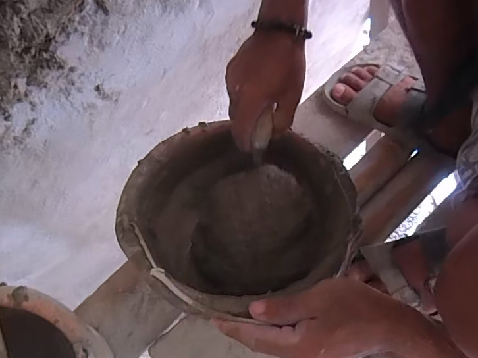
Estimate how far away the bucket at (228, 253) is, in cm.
43.3
